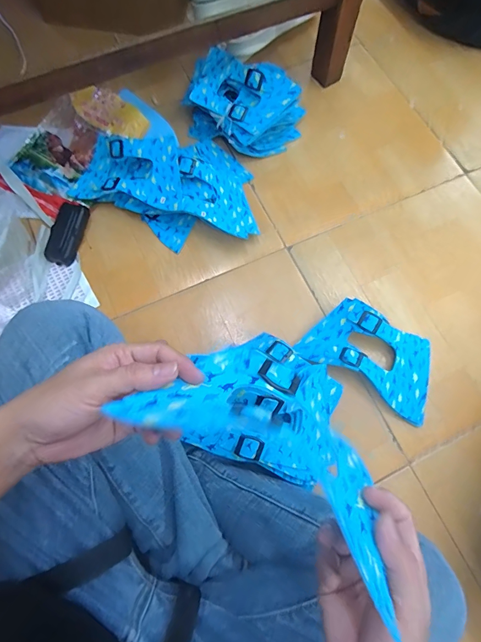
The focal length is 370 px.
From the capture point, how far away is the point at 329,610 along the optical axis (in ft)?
0.87

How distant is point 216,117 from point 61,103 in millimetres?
307

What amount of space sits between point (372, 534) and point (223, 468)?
0.27 meters

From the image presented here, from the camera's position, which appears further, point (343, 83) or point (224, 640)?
point (343, 83)

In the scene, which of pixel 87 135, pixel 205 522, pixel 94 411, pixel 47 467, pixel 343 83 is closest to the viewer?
pixel 94 411

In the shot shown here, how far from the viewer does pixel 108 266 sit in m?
0.65

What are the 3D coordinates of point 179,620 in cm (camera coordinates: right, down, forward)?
(-5.8, 28.4, 35.4)

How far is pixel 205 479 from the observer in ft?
1.56

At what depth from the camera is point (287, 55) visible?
830 millimetres

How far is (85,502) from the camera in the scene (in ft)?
1.22

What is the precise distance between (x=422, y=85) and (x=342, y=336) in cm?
62.6

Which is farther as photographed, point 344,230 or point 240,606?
point 344,230

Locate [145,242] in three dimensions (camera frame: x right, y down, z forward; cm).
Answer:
(-16.9, -14.0, 66.3)

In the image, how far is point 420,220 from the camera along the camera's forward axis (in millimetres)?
693

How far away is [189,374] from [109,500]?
225 millimetres

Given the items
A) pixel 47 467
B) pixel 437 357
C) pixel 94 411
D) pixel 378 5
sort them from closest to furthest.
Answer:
pixel 94 411, pixel 47 467, pixel 437 357, pixel 378 5

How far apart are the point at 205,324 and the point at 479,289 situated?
490 mm

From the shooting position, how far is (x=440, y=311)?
0.65 meters

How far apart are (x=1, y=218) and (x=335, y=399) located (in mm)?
587

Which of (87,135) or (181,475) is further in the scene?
(87,135)

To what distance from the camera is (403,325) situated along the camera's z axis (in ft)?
2.06

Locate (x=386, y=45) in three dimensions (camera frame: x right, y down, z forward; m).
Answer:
(0.334, -0.629, 0.850)

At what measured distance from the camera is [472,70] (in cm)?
84.0
